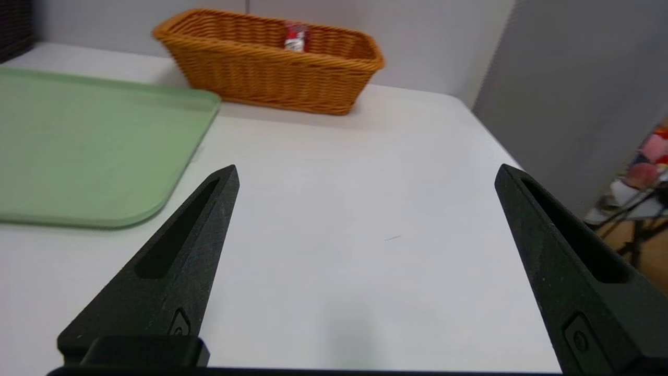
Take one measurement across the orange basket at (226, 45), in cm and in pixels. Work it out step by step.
Real size ≈ 25.3 cm
Opposite edges: (166, 47), (370, 76)
Apparent size = √((370 − 166)² + (76 − 47)²) = 206 px
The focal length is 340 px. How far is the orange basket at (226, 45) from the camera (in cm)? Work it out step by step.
Depth = focal length × real size ÷ apparent size = 340 × 25.3 ÷ 206 = 41.8 cm
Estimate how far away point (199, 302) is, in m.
0.086
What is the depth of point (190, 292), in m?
0.081
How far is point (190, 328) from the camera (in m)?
0.081
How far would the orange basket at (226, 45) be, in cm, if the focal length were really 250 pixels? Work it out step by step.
Depth = focal length × real size ÷ apparent size = 250 × 25.3 ÷ 206 = 30.7 cm
